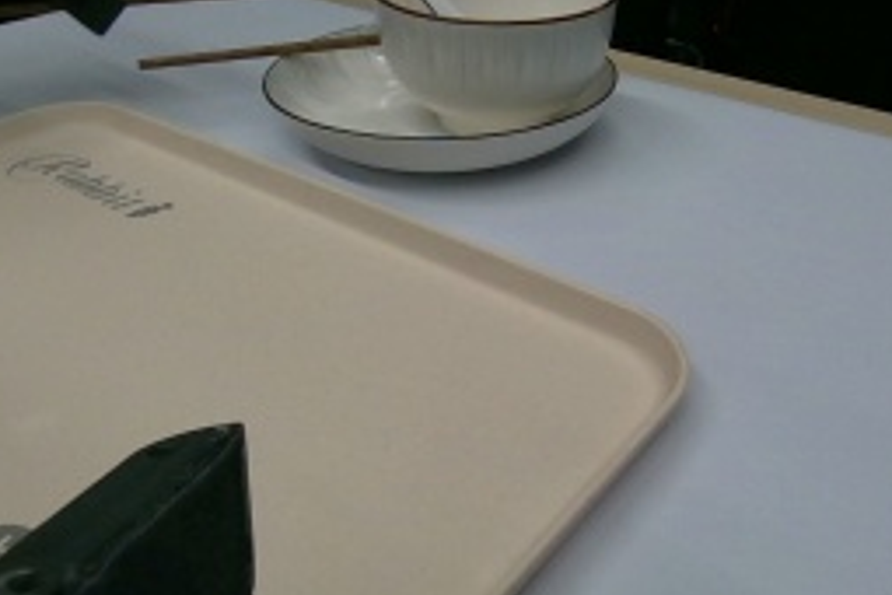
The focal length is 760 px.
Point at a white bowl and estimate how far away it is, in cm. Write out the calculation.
Pixel: (498, 57)
Endpoints: (390, 56), (603, 56)
Size in pixels = 603 - 390 = 213 px
True size ≈ 9.9 cm
Depth = focal length × true size / size in pixels = 760 × 9.9 / 213 = 35.3 cm
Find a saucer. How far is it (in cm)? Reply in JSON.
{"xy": [334, 92], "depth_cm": 40.5}
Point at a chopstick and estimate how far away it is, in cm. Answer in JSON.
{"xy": [355, 40], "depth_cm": 40.8}
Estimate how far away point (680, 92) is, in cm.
43.4
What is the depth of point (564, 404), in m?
0.242
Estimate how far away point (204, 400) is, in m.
0.246
